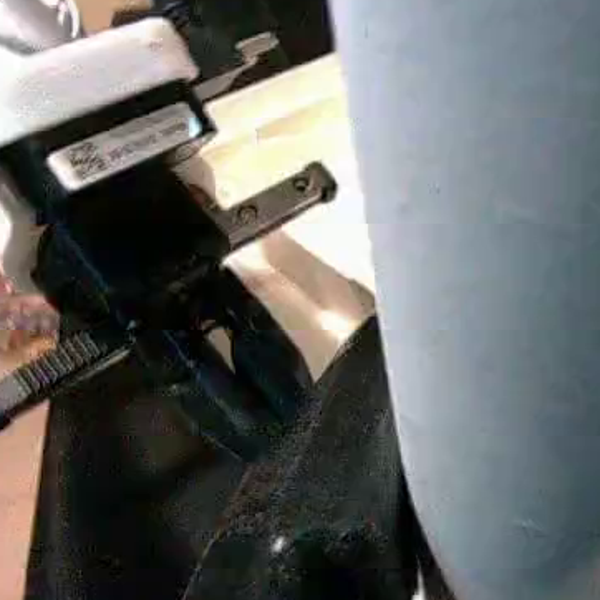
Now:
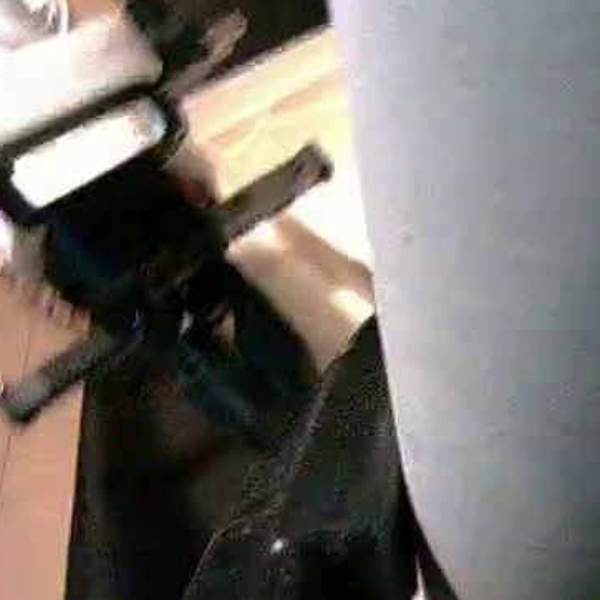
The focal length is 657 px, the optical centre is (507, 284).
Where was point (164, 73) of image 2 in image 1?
[201, 75]
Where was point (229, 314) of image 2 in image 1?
[219, 326]
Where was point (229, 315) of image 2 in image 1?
[219, 327]
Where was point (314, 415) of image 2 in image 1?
on the gripper
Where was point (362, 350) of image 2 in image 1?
on the gripper
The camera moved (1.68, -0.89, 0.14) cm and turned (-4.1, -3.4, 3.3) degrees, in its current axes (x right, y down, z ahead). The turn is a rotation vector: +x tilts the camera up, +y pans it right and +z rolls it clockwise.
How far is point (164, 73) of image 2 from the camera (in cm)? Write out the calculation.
In image 1: (201, 75)
Lens distortion: small
Without the rotation = (201, 75) rotated by (4.1, 3.4, -3.3) degrees = (228, 45)
Disparity in x = 228 - 164 = 64 px
Pixels from centre = 228 - 507 = -279 px
Depth = (focal length * move right - pixels from centre * move ahead) / disparity = (657 * 1.68 - (-279) * 0.14) / 64 = (1103.76 - (-39.06)) / 64 = 1142.82 / 64 = 17.9 cm
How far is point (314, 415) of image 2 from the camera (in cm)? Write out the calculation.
In image 1: it moves with the camera, so can't triangulate
Estimated depth ≈ 7.8 cm
